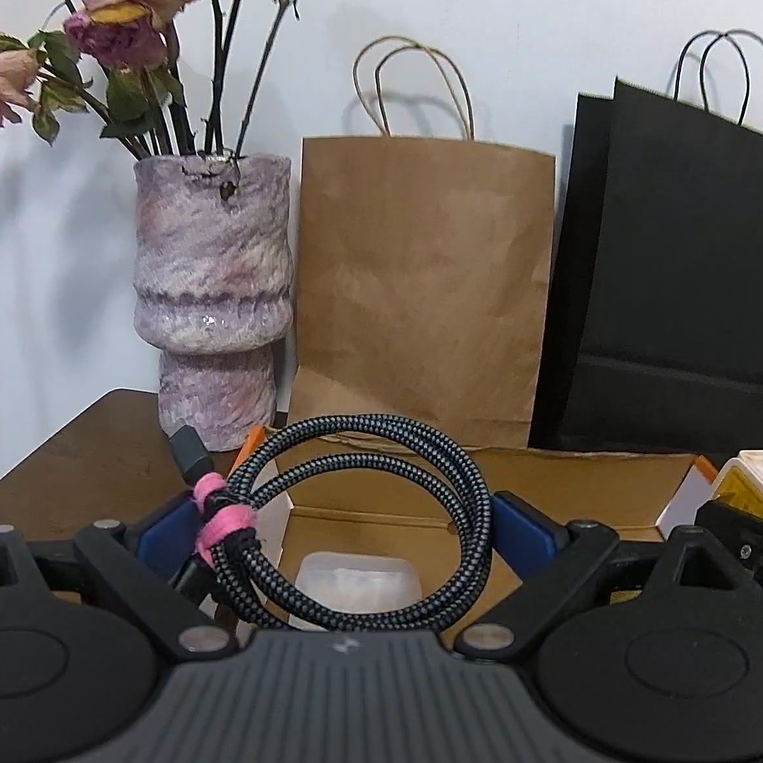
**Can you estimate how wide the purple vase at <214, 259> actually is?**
12.2 cm

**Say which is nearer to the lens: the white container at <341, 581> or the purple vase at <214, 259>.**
the white container

